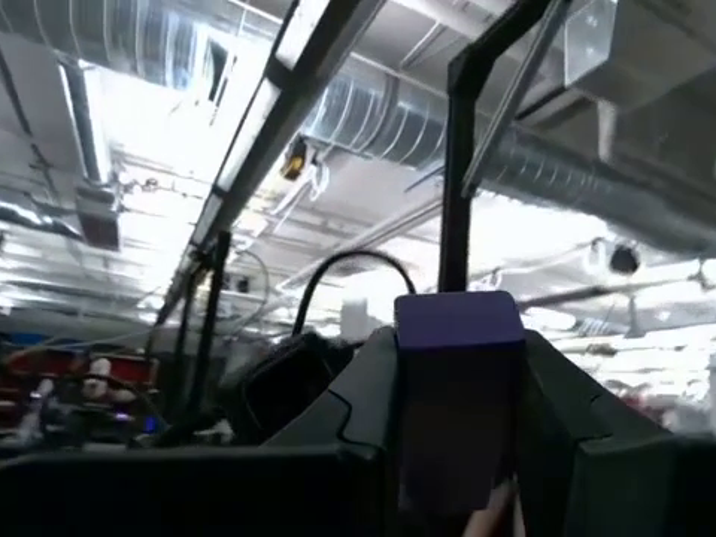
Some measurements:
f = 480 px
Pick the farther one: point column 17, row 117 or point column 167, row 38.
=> Point column 17, row 117, by depth.
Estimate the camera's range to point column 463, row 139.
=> Approximately 2.4 feet.
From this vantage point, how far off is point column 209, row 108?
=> It's 8.0 feet away.
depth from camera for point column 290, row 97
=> Somewhere near 5.7 feet.
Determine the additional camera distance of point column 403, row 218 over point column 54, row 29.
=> 5.8 feet more distance.
